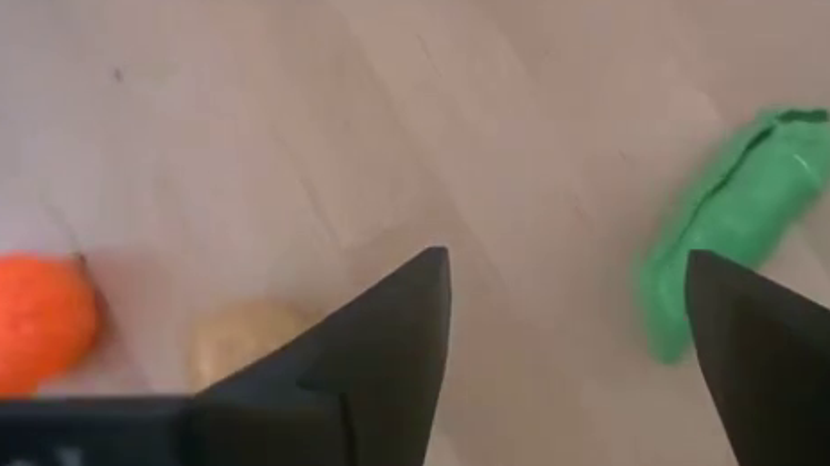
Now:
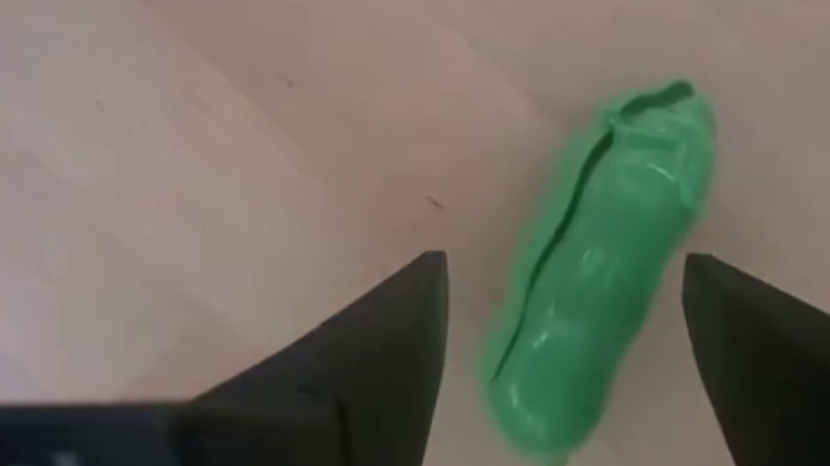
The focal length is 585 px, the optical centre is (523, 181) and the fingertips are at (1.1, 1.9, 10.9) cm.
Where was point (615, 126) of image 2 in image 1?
[774, 124]
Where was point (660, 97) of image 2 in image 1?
[806, 116]
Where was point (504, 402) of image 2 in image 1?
[655, 287]
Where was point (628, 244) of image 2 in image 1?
[767, 203]
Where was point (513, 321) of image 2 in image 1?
[675, 237]
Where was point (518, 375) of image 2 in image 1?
[670, 270]
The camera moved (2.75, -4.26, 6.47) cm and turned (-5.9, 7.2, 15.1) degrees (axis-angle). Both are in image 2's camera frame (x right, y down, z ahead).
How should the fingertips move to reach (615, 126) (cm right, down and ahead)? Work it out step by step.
In image 1: (774, 124)
Lens distortion: small
With the camera's turn undone = (774, 124) rotated by (5.9, -7.2, -15.1) degrees = (666, 14)
Parallax in y = 14 - 126 = -112 px
Pixels from centre = 14 - 181 = -167 px
Depth = (focal length * move down - pixels from centre * move ahead) / parallax = (585 * (-4.26) - (-167) * 6.47) / (-112) = (-2492.1 - (-1080.49)) / (-112) = -1411.61 / (-112) = 12.6 cm
Right of the camera = (x - centre x) * depth / focal length = (615 - 523) * 12.6 / 585 = 2.0 cm
Down from the camera = (y - centre y) * depth / focal length = (126 - 181) * 12.6 / 585 = -1.2 cm
Offset = (right, down, depth) - fingertips = (2.0, -1.2, 12.6) - (1.1, 1.9, 10.9) = (0.9, -3.1, 1.7) cm
Between the fingers? no
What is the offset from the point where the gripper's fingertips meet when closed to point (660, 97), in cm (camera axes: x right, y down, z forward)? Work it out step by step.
In image 1: (806, 116)
Lens distortion: small
With the camera's turn undone = (806, 116) rotated by (5.9, -7.2, -15.1) degrees = (693, -1)
Parallax in y = -1 - 97 = -98 px
Pixels from centre = -1 - 181 = -182 px
Depth = (focal length * move down - pixels from centre * move ahead) / parallax = (585 * (-4.26) - (-182) * 6.47) / (-98) = (-2492.1 - (-1177.54)) / (-98) = -1314.56 / (-98) = 13.4 cm
Right of the camera = (x - centre x) * depth / focal length = (660 - 523) * 13.4 / 585 = 3.1 cm
Down from the camera = (y - centre y) * depth / focal length = (97 - 181) * 13.4 / 585 = -1.9 cm
Offset = (right, down, depth) - fingertips = (3.1, -1.9, 13.4) - (1.1, 1.9, 10.9) = (2.0, -3.8, 2.5) cm
Between the fingers? no
